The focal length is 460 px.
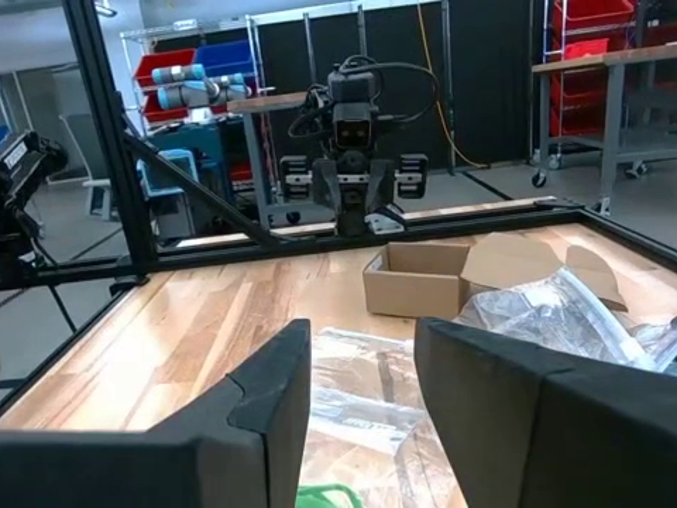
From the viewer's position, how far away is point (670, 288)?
0.511 m

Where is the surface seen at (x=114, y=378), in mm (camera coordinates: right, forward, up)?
(-229, 454, -127)

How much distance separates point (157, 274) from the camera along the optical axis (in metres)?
0.752

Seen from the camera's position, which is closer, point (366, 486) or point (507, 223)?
point (366, 486)

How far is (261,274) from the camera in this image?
69.4 cm

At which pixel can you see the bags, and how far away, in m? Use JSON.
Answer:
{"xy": [543, 311], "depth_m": 0.365}

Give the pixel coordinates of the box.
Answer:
(430, 275)

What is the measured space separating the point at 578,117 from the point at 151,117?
10.935ft

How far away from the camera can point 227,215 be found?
73.9cm

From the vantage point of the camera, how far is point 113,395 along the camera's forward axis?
0.427 metres

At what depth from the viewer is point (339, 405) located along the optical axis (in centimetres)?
37.9

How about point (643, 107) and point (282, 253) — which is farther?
point (643, 107)

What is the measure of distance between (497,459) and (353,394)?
335mm

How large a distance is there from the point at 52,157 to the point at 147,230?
233mm

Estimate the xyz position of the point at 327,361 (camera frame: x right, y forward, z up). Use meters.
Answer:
(-0.011, 0.444, -0.105)

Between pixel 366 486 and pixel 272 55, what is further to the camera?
pixel 272 55

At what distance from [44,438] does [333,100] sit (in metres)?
0.609

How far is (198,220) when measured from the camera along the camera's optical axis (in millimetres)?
2761

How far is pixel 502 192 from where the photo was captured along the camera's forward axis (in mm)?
3578
